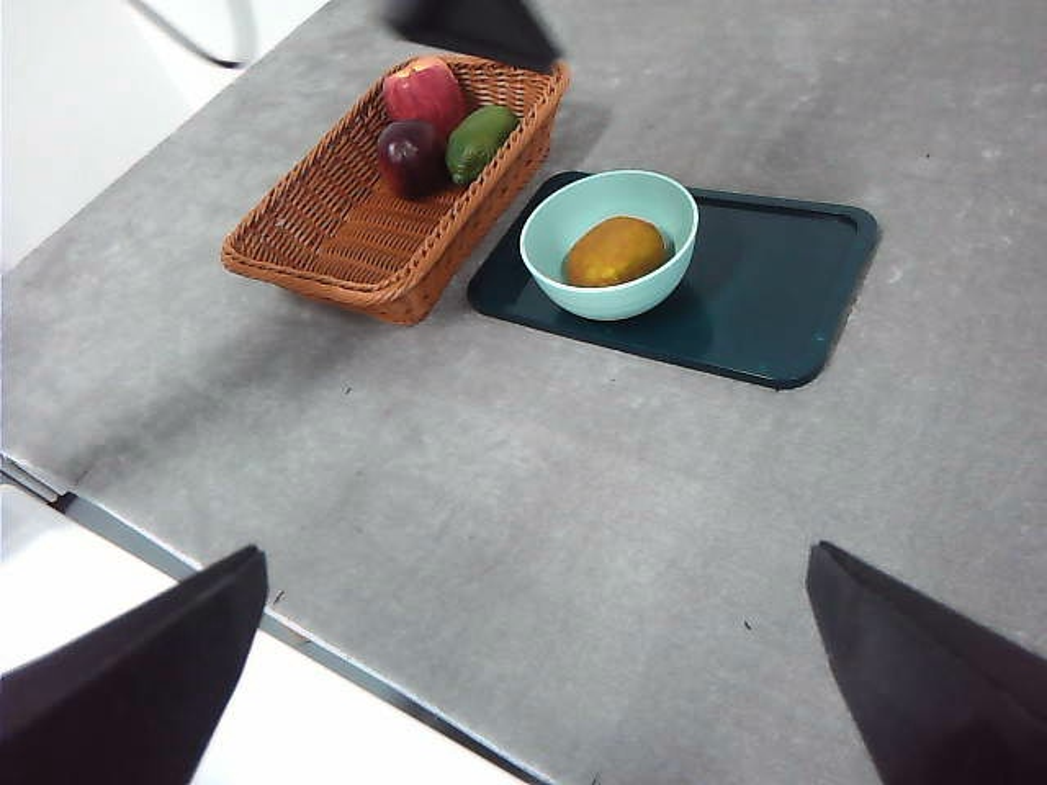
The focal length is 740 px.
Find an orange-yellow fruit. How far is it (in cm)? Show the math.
Pixel: (615, 251)
Endpoints: (563, 272), (660, 233)
Apparent size = sqrt((660 - 563)^2 + (272 - 233)^2) = 105 px
Real size: about 7.1 cm
Depth = focal length * real size / apparent size = 740 * 7.1 / 105 = 50.0 cm
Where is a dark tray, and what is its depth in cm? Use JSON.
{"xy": [769, 295], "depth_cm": 49.5}
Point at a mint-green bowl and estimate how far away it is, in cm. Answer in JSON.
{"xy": [566, 270], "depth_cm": 52.1}
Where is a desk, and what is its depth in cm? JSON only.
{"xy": [540, 540], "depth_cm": 42.9}
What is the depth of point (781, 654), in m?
0.360
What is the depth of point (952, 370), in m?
0.432
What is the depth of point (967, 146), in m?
0.540
